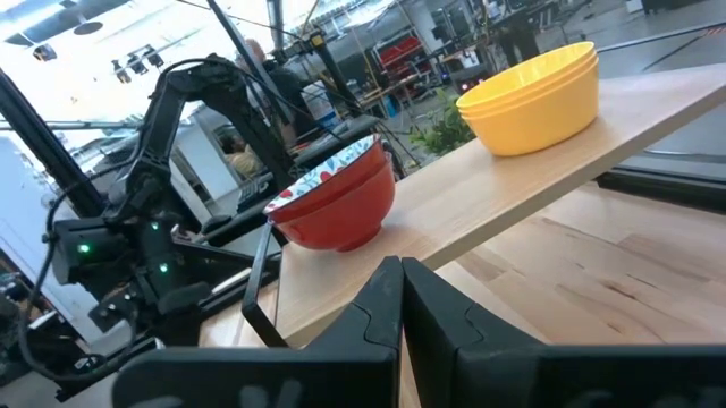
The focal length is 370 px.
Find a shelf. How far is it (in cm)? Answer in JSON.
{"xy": [545, 194], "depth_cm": 25.3}
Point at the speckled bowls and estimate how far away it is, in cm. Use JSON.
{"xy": [335, 204], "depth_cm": 26.7}
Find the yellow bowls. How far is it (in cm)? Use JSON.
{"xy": [533, 101], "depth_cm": 28.3}
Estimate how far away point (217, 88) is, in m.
0.630
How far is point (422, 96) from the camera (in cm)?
383.4
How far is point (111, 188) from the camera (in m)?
0.510
